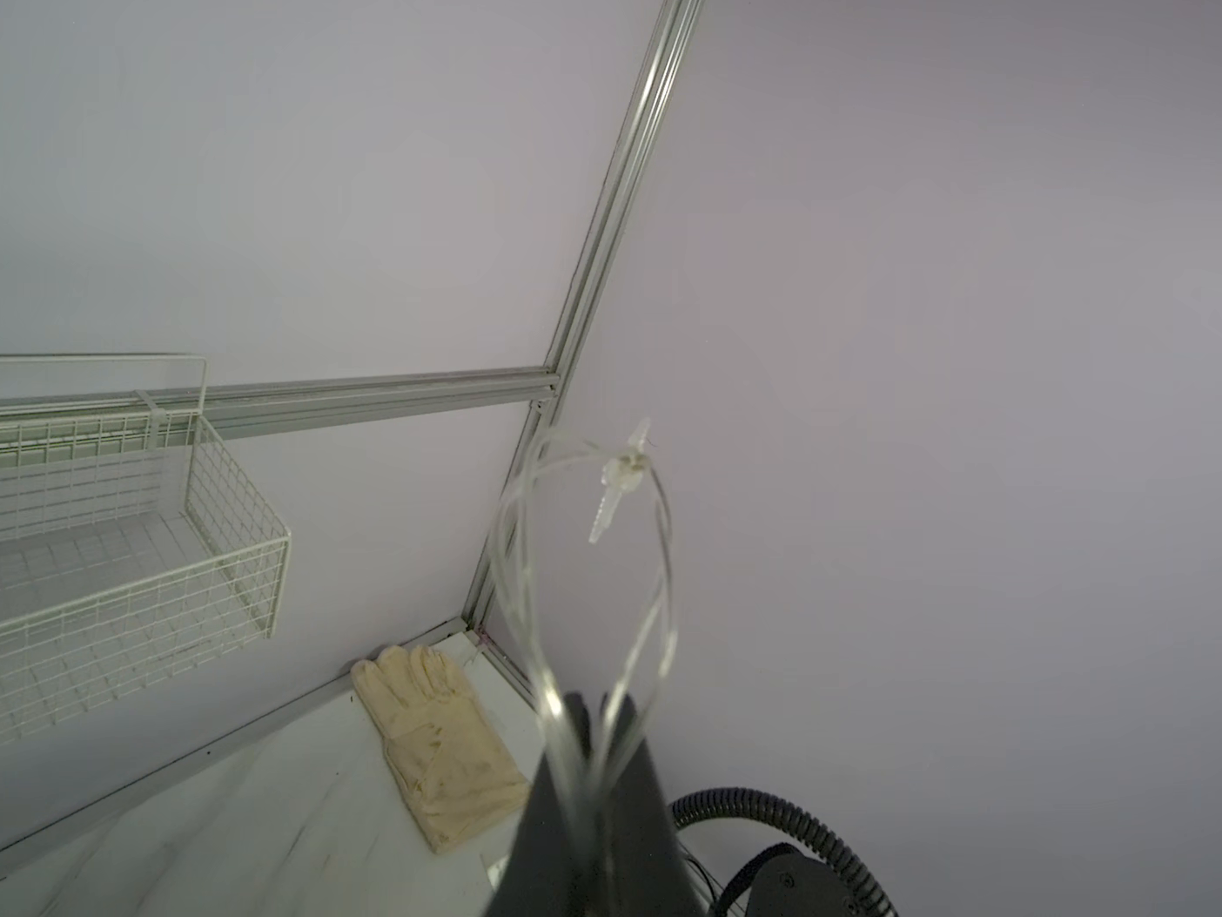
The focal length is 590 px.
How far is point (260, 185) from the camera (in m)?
0.421
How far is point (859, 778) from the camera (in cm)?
62.9
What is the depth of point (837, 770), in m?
0.641
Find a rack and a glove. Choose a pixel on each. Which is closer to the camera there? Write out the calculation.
Rack: pixel (21, 563), depth ~ 41.9 cm
Glove: pixel (462, 784), depth ~ 67.8 cm
Comparison: 41.9 < 67.8
Answer: rack
